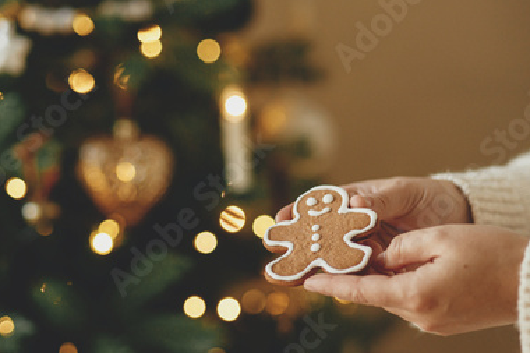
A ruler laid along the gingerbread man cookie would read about 3 in.
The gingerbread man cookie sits 24 in from the camera.
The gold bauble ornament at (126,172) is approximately 4 in in width.
